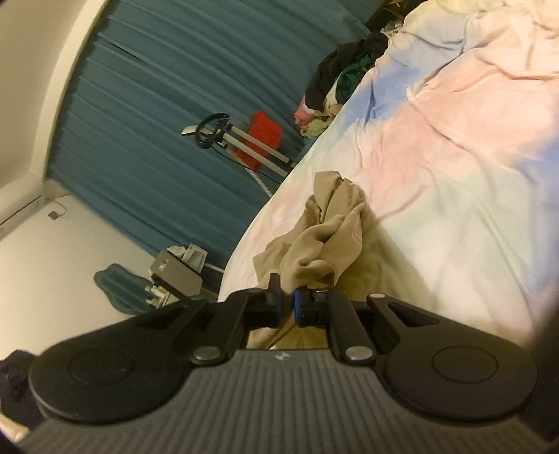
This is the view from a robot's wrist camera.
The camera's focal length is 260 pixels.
**how far away is the bed at (454, 157) from the camera in this shot
In feet, please.**
0.8 ft.

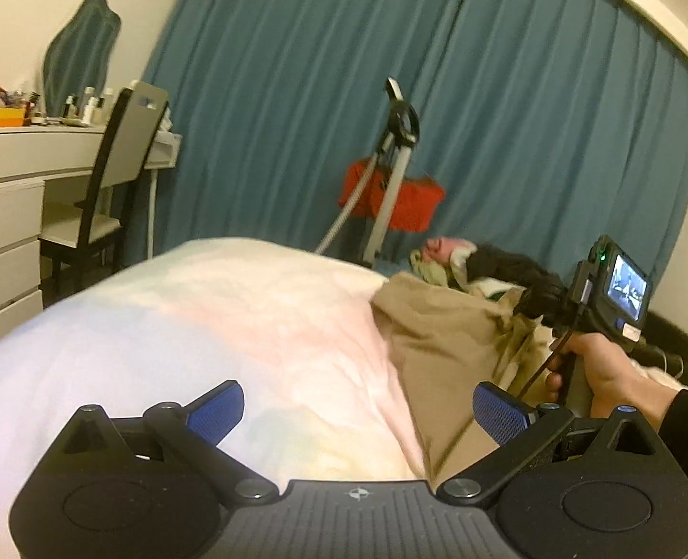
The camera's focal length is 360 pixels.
**how far away is the spot at (151, 175) from the camera in this shot
In feet, please.**
4.8 ft.

